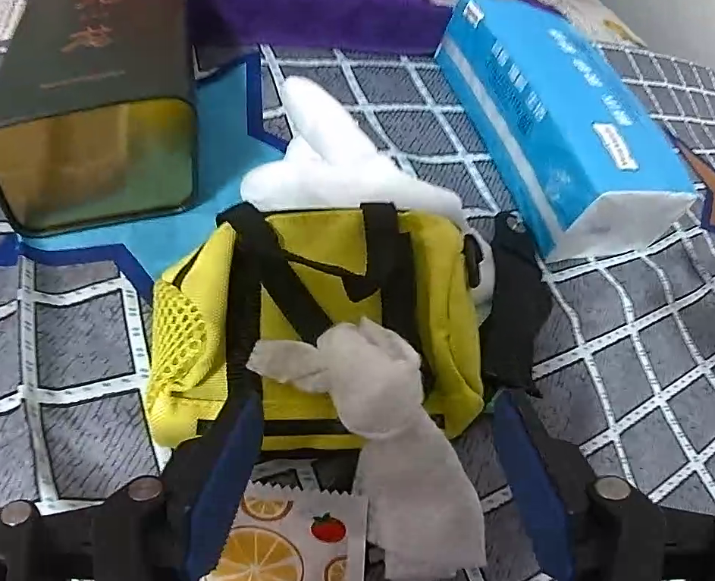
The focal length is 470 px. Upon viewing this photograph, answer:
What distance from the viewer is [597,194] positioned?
0.167 m

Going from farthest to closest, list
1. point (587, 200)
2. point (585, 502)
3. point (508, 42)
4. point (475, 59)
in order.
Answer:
point (475, 59)
point (508, 42)
point (587, 200)
point (585, 502)

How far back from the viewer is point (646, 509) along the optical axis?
0.063 metres

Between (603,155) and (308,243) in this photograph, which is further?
(603,155)

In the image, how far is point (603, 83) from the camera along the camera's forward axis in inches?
8.04

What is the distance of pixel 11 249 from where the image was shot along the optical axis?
0.151 meters

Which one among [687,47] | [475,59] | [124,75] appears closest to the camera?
[124,75]

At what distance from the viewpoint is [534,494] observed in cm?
8.3

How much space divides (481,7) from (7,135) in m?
0.238

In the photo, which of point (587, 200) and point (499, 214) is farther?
point (499, 214)

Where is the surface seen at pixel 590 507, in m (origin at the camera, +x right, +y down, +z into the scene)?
(0.041, 0.039, 0.069)

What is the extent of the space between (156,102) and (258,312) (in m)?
0.075

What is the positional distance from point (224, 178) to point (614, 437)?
20.5cm

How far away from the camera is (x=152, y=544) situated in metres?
0.063

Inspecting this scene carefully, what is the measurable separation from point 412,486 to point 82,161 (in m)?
0.150

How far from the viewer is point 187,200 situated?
6.93 inches

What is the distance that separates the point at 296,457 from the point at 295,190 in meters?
0.092

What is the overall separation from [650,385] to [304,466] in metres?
0.167

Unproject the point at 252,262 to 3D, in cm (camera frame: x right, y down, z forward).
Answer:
(-3.2, -0.8, 13.9)

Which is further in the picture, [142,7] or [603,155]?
[603,155]

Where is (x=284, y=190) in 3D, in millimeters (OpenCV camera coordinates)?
(-27, -36, 165)

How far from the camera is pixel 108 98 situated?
4.77 inches

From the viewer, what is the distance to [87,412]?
13.1 cm
